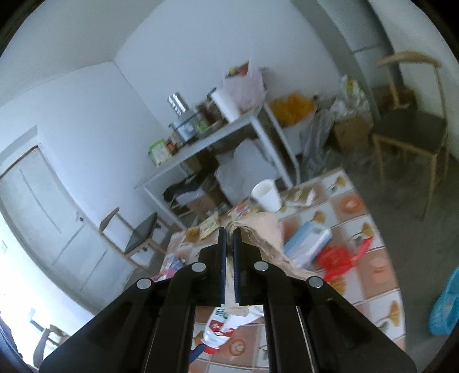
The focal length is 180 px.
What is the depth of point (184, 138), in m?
1.174
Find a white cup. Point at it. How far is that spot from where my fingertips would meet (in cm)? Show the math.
Where the fingertips would meet: pixel (228, 237), depth ≈ 12.9 cm
White cup: pixel (267, 195), depth ≈ 49.7 cm
Ahead = object depth - fingertip depth = 49.7 - 12.9 = 36.8 cm
Right of the fingertips ≈ 11.3 cm
Down from the fingertips ≈ -1.8 cm
Distance = sqrt(ahead^2 + right^2 + down^2) = sqrt(36.8^2 + 11.3^2 + (-1.8)^2) = 38.5 cm
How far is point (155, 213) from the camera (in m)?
1.531
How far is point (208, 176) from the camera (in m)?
1.560
